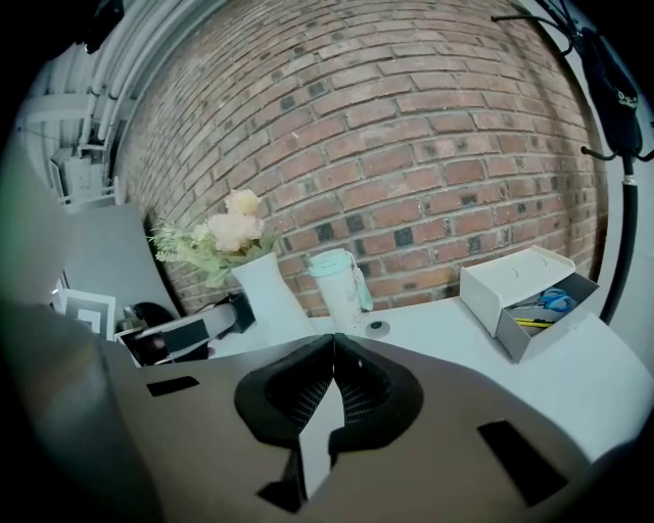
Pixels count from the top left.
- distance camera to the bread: Not in the image
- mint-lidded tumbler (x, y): (340, 286)
